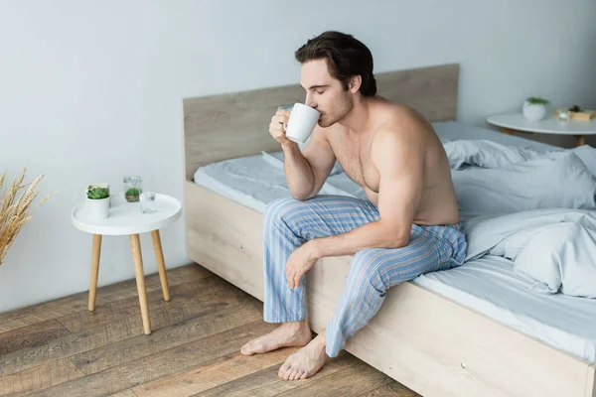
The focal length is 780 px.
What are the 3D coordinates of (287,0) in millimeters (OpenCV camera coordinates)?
(-42, -791, 3098)

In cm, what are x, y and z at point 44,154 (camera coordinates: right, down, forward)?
(-87, -15, 267)

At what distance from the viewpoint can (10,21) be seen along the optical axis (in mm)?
2498

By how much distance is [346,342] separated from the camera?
2311mm

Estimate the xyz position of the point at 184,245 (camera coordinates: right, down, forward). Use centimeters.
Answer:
(-45, 19, 310)

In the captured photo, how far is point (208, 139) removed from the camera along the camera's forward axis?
3.01 meters

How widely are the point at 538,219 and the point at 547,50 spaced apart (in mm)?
2233

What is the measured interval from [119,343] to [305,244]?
732 mm

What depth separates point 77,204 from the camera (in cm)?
268

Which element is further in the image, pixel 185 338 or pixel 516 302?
pixel 185 338

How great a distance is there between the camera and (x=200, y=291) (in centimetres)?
288

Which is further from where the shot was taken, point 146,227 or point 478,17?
point 478,17

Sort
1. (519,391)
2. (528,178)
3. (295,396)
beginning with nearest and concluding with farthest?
(519,391) → (295,396) → (528,178)

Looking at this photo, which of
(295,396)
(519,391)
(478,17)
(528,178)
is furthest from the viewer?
(478,17)

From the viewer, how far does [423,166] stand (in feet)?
6.87

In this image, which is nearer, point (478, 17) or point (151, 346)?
point (151, 346)

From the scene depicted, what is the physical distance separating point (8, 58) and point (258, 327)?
121 centimetres

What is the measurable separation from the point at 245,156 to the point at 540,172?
1.17m

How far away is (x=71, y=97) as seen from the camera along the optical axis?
268 centimetres

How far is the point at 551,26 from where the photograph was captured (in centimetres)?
409

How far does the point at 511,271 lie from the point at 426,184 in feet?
1.08

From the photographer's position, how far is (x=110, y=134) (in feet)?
9.20

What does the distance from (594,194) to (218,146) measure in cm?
139
